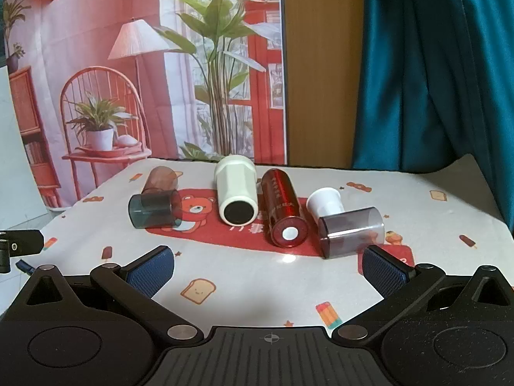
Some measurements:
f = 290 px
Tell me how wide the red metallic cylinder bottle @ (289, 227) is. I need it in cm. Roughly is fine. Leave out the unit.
6
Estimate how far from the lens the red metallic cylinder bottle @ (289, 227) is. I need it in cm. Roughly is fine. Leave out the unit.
45
